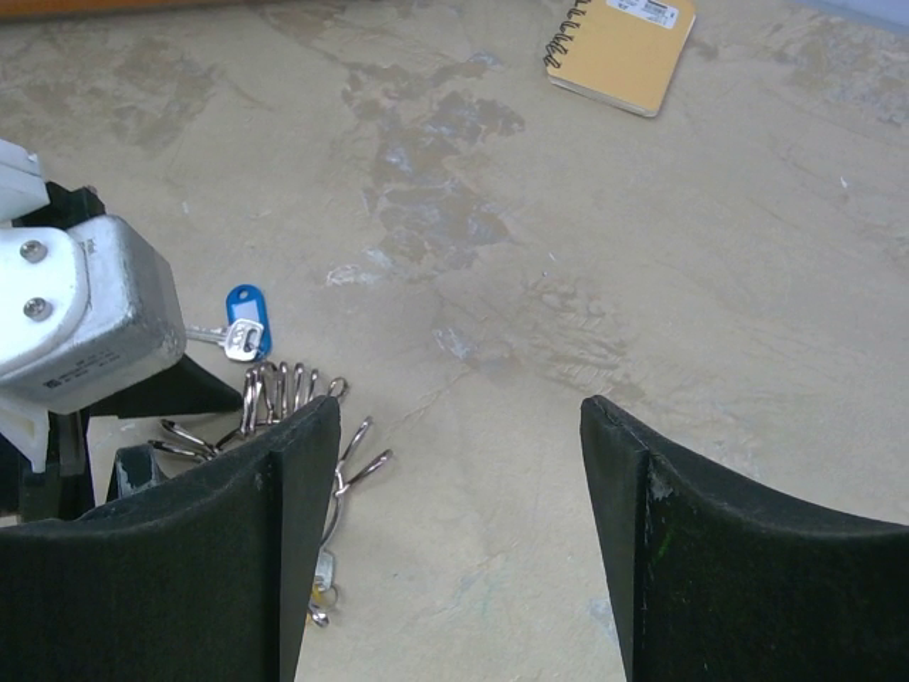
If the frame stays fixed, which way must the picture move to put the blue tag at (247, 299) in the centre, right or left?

right

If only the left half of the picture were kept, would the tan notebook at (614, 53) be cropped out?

yes

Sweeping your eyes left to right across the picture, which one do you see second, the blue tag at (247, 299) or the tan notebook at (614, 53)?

the tan notebook

